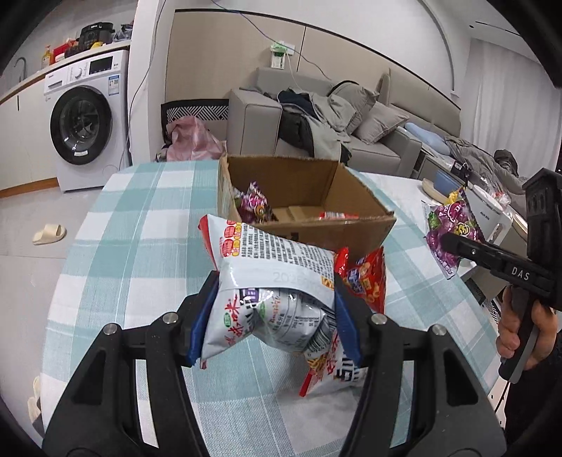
<question>Point to a red bag. Don't guess: give "N/A" if it isn't shown.</question>
<answer>(x=365, y=278)</answer>
<question>Where in the image can you see the open cardboard box? Don't guess: give "N/A" if it isn't shown.</question>
<answer>(x=355, y=228)</answer>
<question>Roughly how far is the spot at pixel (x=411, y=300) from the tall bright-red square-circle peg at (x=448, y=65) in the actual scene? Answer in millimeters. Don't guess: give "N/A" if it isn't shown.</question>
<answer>N/A</answer>
<question>Camera-wise, the spot at pixel (x=125, y=69) or the spot at pixel (x=291, y=347), which is closer?</question>
<answer>the spot at pixel (x=291, y=347)</answer>
<question>Locate the checked table and estimate the distance from the camera (millimeters). Don't guess: give "N/A" if it isn't shown.</question>
<answer>(x=140, y=246), 327 mm</answer>
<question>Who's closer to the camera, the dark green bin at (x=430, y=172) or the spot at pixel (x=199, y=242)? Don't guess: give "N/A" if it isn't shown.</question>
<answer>N/A</answer>
<question>Depth reading at the purple bag at (x=255, y=204)? Answer in millimeters. Don't guess: give "N/A" if it isn't shown.</question>
<answer>roughly 335 mm</answer>
